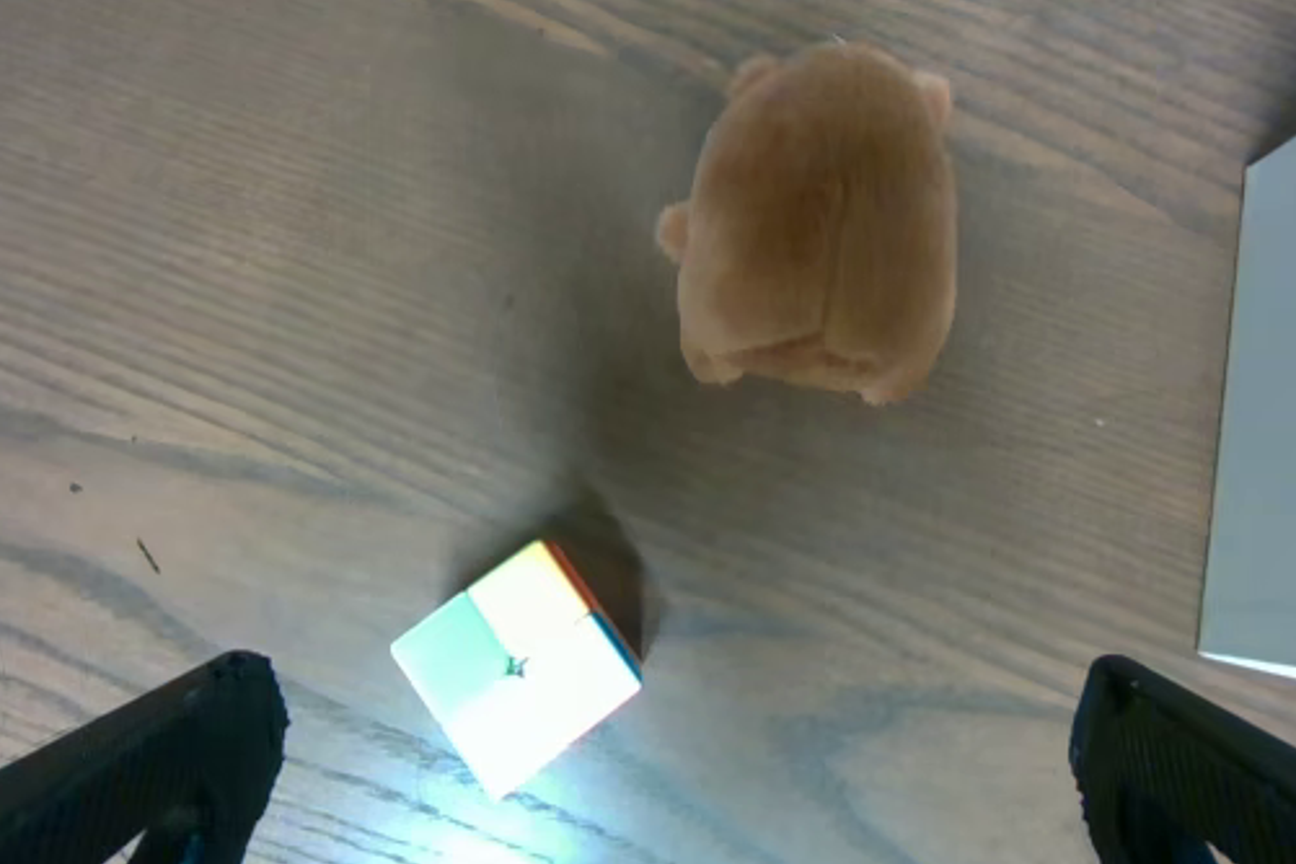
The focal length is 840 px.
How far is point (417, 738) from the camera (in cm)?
26.8
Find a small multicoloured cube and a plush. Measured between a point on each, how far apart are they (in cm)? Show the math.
Small multicoloured cube: pixel (518, 663), depth ≈ 22.4 cm
Plush: pixel (805, 236), depth ≈ 22.7 cm
Difference across the image ≈ 13.8 cm
Depth difference = 22.7 − 22.4 = 0.3 cm
Straight-line distance = √(difference across the image² + depth difference²) = √(13.8² + 0.3²) = 13.8 cm
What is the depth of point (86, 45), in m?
0.312
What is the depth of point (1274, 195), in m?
0.299
